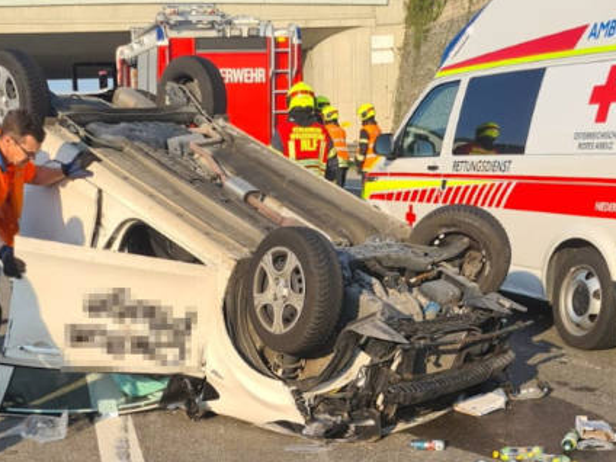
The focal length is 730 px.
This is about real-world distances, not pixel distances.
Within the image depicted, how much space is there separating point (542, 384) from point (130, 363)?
2472 mm

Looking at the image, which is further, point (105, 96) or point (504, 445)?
point (105, 96)

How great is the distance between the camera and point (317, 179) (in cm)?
555

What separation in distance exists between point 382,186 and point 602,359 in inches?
104

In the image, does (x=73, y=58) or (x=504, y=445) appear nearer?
(x=504, y=445)

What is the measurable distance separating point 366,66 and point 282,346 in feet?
88.3

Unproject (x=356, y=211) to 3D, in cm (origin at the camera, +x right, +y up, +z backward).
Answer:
(34, 14, -522)

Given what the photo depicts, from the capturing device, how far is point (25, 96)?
4.91 m

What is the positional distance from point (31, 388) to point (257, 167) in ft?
7.75

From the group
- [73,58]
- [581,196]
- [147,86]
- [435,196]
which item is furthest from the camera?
[73,58]

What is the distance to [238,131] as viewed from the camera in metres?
6.02

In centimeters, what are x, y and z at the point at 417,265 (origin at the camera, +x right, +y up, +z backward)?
(60, -19, -416)

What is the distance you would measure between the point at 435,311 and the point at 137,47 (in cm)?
965

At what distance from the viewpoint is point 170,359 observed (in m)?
3.80

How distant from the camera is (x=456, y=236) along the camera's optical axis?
4.61m

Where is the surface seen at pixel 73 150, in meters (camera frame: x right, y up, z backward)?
(-1.48, 0.51, -4.46)

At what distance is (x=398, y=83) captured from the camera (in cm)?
2862

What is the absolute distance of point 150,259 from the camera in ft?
12.4

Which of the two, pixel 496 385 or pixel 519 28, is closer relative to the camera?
pixel 496 385

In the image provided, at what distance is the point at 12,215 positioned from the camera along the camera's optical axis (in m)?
4.27

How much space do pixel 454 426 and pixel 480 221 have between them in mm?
1184

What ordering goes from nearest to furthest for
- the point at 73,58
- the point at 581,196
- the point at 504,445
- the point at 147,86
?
1. the point at 504,445
2. the point at 581,196
3. the point at 147,86
4. the point at 73,58

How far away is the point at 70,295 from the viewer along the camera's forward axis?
3.83 m
